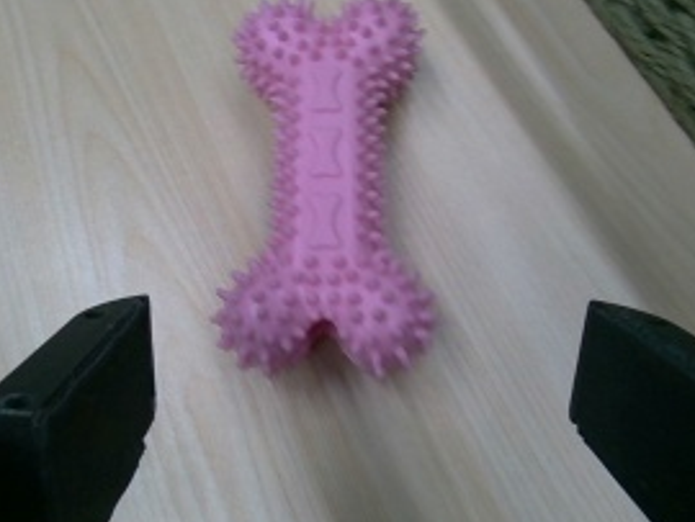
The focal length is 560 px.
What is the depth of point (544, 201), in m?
0.174
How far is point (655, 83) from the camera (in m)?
0.179
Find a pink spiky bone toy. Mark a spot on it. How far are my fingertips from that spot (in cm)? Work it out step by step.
Where the fingertips would meet: pixel (352, 317), depth ≈ 11.2 cm
Pink spiky bone toy: pixel (325, 284), depth ≈ 14.5 cm
Ahead = object depth − fingertip depth = 14.5 − 11.2 = 3.3 cm
Right of the fingertips ≈ -0.4 cm
Down from the fingertips ≈ -0.7 cm
Total distance = √(ahead² + right² + down²) = √(3.3² + (-0.4)² + (-0.7)²) = 3.4 cm
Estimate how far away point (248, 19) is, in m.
0.175
